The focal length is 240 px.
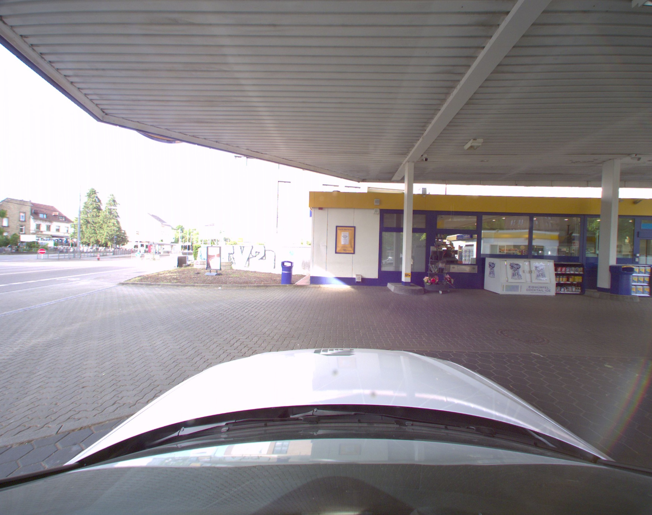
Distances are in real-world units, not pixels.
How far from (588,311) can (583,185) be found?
7.47 meters

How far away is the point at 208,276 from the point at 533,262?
13574 mm

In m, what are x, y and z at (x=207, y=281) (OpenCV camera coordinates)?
(-5.27, 1.09, 10.42)

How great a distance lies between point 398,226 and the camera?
30.9 ft

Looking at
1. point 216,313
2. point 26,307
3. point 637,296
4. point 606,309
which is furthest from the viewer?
point 637,296

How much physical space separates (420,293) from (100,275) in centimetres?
1931

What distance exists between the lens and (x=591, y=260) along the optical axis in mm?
9082

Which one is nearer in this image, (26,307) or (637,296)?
(26,307)

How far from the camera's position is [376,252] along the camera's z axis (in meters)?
9.35

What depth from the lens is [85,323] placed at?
17.5 feet

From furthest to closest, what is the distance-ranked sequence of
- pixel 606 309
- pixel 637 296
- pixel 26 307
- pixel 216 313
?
pixel 637 296 → pixel 26 307 → pixel 606 309 → pixel 216 313

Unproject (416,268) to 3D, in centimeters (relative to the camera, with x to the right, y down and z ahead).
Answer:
(328, 48, 935)

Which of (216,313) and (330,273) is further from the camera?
(330,273)

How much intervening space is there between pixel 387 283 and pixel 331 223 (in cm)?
310

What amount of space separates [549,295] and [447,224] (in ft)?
18.9

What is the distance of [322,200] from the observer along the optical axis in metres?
9.28

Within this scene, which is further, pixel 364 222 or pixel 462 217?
pixel 462 217

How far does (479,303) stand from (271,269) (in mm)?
12194

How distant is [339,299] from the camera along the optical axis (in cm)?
716

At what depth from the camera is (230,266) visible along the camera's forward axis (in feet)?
61.5

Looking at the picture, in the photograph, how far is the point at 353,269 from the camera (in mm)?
9379

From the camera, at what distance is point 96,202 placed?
6469cm

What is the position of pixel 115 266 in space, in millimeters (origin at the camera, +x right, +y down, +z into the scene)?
(-19632, 926, 22233)
